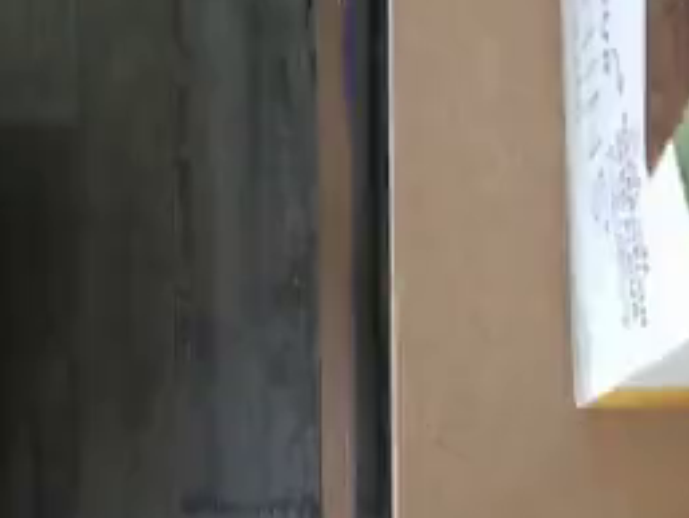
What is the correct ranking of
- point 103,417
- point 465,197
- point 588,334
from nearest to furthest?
1. point 588,334
2. point 465,197
3. point 103,417

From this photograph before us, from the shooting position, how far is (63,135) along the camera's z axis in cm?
101.7

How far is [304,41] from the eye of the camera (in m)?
1.04

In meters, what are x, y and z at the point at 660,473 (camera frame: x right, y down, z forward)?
(0.050, 0.034, 0.253)

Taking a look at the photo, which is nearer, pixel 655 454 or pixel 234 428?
pixel 655 454

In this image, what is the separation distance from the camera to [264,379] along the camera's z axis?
0.99m

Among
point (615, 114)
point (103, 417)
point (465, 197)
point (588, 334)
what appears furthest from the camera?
point (103, 417)

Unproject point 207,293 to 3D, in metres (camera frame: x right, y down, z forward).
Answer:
(-0.084, 0.021, 0.998)

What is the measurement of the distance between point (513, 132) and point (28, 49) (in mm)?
802

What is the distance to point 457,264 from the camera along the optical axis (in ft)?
0.85

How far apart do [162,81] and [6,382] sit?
0.691ft

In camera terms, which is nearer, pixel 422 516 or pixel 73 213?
pixel 422 516

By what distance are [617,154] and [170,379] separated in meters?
0.79

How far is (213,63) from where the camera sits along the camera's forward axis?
103.0 centimetres

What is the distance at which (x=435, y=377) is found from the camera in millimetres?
256

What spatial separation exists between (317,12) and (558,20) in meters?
0.74

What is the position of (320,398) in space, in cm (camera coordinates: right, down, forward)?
(-1.5, 8.5, 98.4)

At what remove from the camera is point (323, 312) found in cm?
93.4

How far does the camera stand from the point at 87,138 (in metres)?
1.02

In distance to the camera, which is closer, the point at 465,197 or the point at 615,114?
the point at 615,114

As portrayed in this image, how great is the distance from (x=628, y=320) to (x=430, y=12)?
79mm

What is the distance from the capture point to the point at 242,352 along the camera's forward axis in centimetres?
99.0

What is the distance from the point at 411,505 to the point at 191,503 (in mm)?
732
